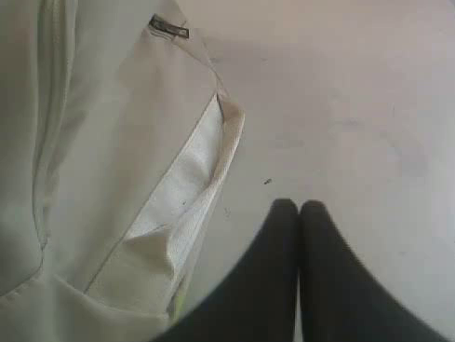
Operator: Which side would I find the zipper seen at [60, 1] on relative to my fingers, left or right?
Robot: left
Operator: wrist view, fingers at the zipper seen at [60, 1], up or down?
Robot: up
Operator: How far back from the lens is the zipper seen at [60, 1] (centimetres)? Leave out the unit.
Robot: 17.1
